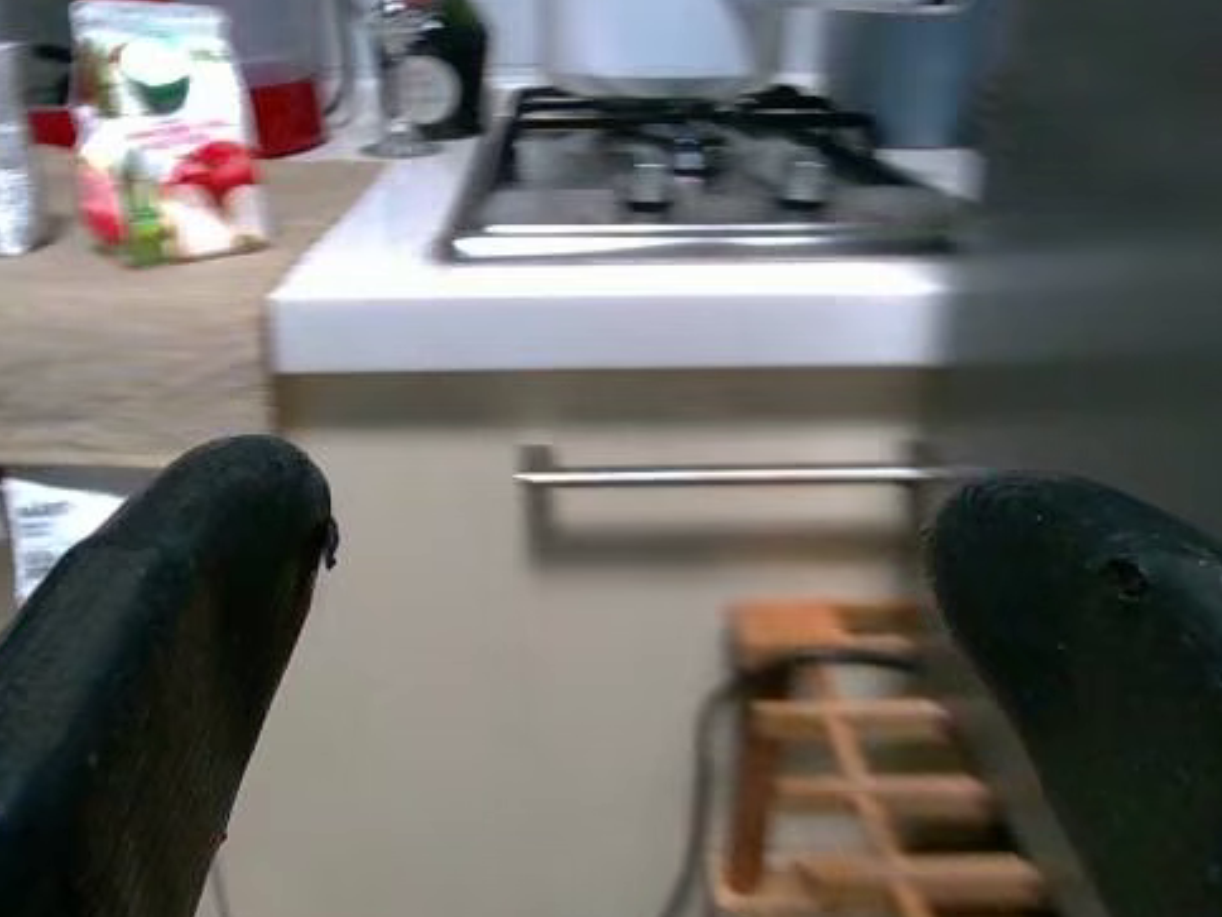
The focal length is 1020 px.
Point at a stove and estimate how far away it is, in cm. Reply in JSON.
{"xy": [773, 175], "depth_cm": 54.5}
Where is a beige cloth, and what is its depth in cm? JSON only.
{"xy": [51, 357], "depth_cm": 43.2}
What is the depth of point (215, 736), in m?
0.077
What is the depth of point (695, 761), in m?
0.538
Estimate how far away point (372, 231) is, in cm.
53.2
